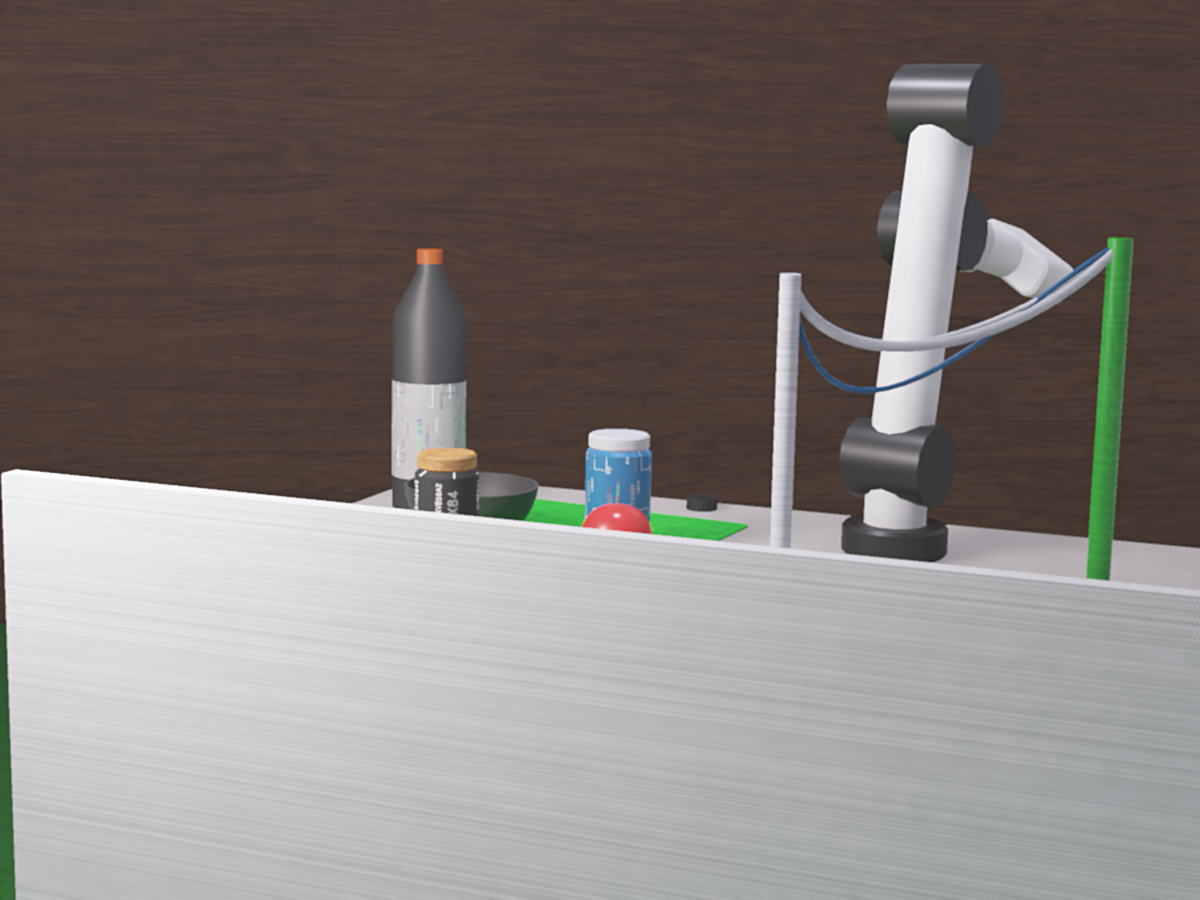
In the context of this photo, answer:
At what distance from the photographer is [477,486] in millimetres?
1838

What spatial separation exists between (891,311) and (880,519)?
227mm

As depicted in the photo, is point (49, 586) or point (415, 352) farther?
point (415, 352)

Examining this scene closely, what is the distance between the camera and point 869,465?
2036mm

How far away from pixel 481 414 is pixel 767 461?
2.439 ft

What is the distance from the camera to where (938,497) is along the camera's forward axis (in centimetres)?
204.6

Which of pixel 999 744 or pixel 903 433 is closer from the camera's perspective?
pixel 999 744

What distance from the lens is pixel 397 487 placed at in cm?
225.7

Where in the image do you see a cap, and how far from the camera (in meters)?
[701, 502], 2.284 meters

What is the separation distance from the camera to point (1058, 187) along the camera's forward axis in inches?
188.60

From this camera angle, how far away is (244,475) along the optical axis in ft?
15.07

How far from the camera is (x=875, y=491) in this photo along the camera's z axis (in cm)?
204.9

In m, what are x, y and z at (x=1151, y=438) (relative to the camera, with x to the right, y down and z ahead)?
(1.453, -0.030, 4.947)

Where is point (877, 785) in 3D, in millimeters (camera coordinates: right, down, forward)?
(212, 256, 1435)

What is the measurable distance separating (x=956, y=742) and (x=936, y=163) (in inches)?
32.07

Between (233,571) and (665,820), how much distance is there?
1.409 ft

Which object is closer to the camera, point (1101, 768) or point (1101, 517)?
point (1101, 768)

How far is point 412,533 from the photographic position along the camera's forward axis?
5.074ft
